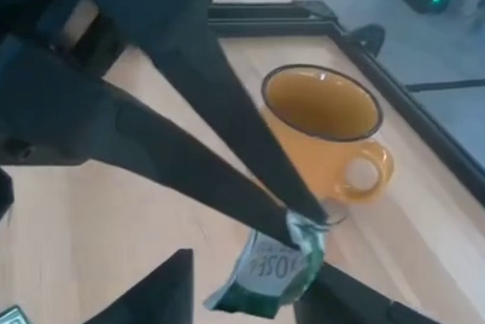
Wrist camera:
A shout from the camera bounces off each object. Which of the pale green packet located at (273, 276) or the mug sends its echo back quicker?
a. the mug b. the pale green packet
b
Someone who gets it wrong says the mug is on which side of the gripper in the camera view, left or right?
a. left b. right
a
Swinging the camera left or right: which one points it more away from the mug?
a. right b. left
b
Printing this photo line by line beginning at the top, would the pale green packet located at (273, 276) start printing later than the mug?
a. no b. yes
b
